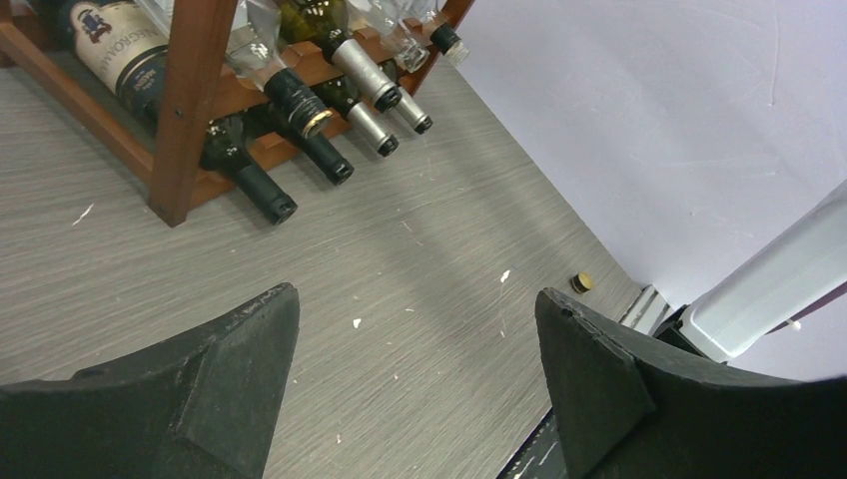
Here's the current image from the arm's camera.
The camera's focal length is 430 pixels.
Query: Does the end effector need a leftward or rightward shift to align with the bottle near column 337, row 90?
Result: left
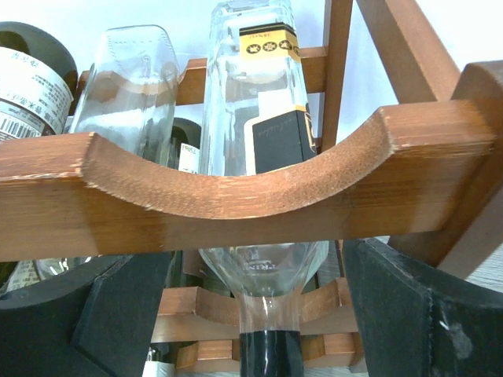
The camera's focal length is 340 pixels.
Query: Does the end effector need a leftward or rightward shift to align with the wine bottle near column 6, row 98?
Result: left
